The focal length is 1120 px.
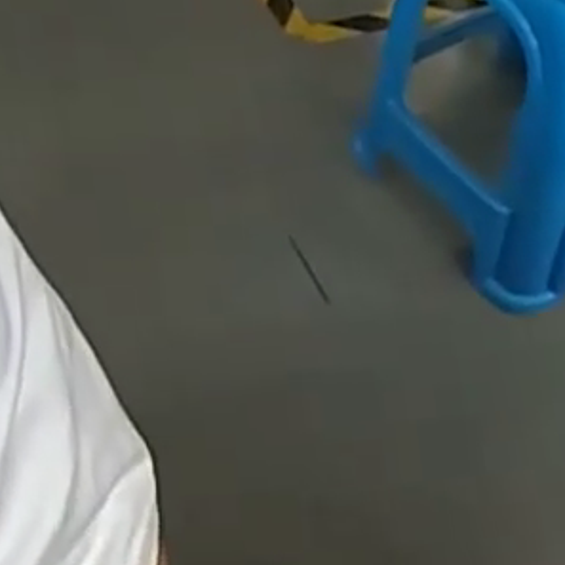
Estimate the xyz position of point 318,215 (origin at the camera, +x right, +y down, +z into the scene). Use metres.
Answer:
(0.050, -0.092, 1.554)

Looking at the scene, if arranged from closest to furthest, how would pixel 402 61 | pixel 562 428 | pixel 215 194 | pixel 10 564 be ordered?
pixel 10 564, pixel 562 428, pixel 402 61, pixel 215 194

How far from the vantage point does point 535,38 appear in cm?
122.2

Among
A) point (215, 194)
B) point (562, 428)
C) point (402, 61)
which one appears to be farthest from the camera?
point (215, 194)

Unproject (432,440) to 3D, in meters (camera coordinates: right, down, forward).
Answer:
(0.179, 0.187, 1.338)

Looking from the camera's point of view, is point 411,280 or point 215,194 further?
point 215,194

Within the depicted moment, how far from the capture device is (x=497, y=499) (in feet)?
4.188

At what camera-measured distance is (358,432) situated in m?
1.362

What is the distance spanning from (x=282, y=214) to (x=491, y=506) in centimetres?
52.9

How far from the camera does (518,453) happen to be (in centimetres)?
129.4

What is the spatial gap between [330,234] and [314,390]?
0.240 metres

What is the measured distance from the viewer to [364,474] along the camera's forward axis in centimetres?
133.6

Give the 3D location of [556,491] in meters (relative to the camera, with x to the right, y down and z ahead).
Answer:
(0.306, 0.233, 1.254)

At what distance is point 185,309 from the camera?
1514mm

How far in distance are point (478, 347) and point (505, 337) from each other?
35 mm

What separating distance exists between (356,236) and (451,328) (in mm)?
195

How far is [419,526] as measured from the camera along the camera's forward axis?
129.1 centimetres

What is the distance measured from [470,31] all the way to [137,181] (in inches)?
21.29

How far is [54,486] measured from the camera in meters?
0.316

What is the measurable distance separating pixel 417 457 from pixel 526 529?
0.154 metres

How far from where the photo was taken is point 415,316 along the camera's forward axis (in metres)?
1.431

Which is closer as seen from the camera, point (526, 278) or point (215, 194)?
point (526, 278)

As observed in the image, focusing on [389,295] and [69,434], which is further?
[389,295]
